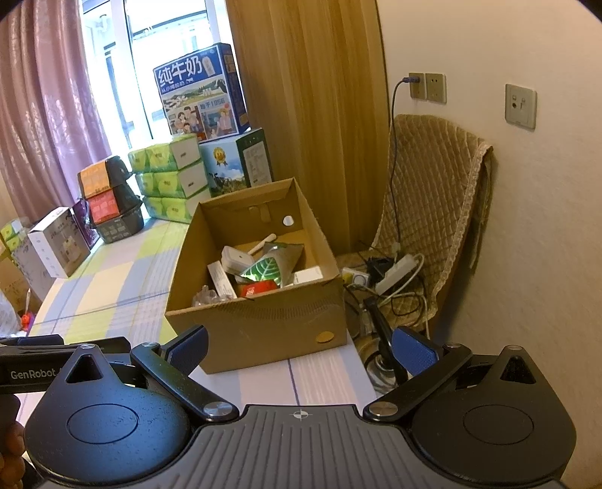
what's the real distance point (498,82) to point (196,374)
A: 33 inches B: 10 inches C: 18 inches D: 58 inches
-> A
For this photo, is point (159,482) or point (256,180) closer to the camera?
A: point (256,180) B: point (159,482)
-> B
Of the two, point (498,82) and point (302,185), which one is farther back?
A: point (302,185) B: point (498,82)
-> A
